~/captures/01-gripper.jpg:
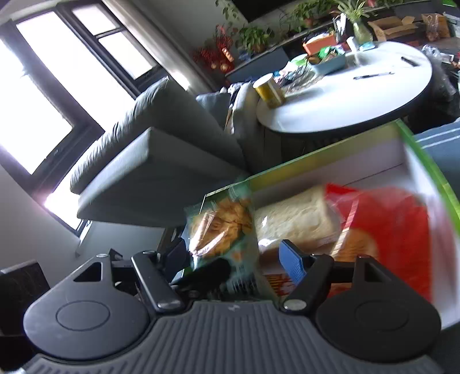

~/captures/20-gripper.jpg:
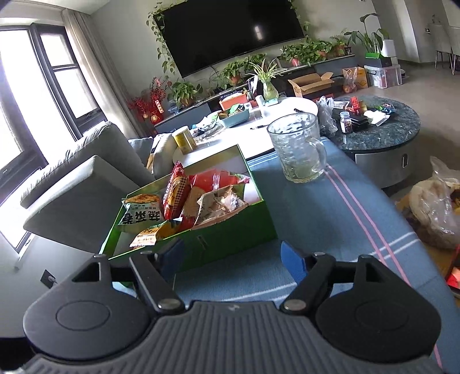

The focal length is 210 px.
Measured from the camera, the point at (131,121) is 2190 millimetres away.
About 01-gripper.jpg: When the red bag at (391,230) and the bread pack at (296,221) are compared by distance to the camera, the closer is the red bag.
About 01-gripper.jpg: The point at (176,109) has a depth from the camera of 467 millimetres.
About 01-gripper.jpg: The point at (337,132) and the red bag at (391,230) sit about 433 millimetres from each other.
